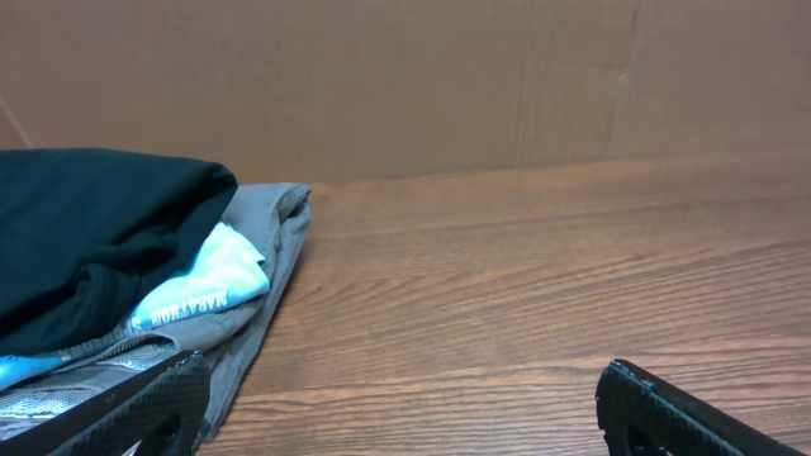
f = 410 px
From the end effector fingertips to the dark fabric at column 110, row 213 it is two hundred eighty-two millimetres.
